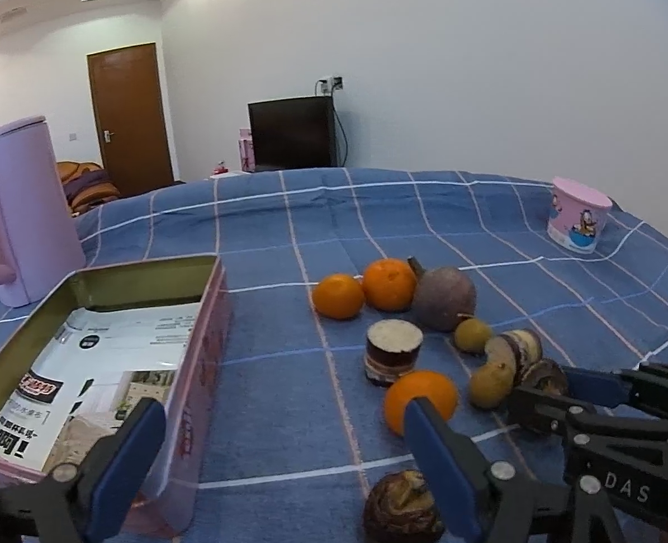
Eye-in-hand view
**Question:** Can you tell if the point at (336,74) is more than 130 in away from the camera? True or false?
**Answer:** False

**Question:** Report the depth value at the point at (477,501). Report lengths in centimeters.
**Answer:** 6.1 cm

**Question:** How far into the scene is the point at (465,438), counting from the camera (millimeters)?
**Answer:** 85 mm

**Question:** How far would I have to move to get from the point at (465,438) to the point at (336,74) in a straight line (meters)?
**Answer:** 1.855 m

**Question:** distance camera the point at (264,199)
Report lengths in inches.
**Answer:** 16.7 in

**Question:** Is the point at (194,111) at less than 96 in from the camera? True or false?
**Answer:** False

